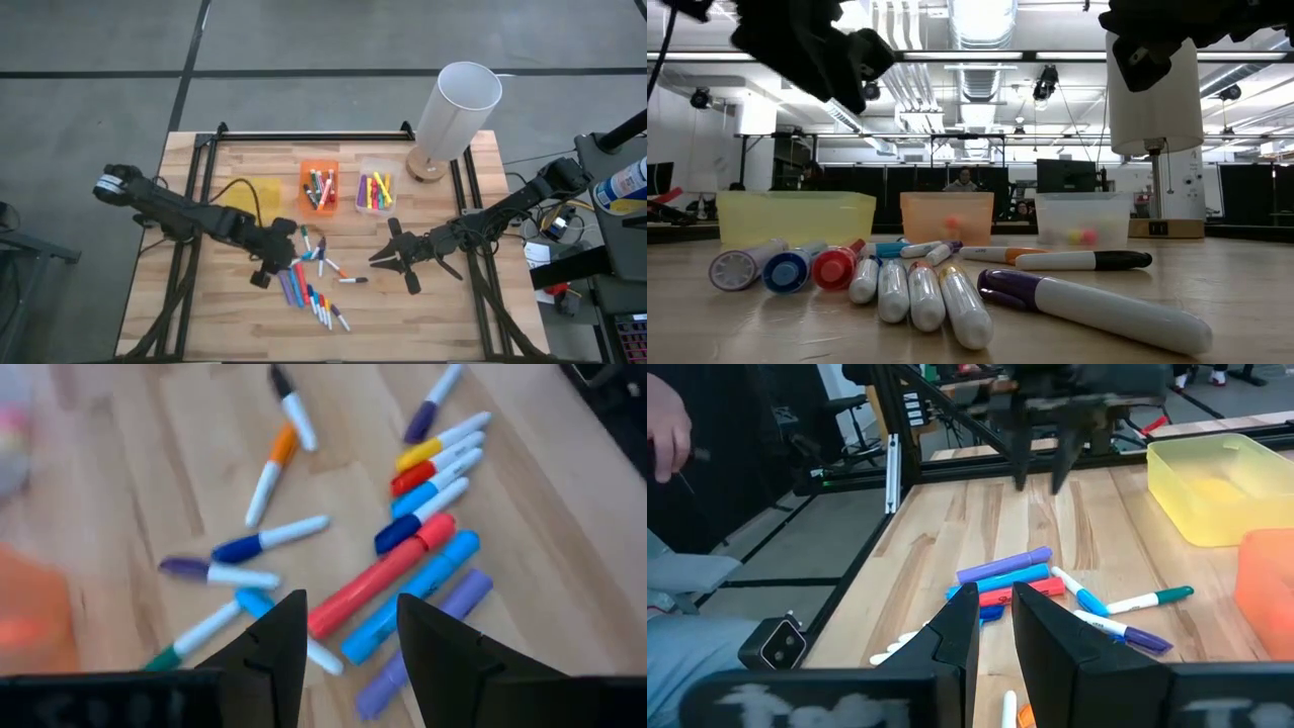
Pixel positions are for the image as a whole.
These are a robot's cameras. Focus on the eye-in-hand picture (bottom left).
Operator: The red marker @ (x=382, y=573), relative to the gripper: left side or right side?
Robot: right
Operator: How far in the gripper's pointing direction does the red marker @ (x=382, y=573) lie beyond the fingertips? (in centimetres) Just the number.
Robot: 10.6
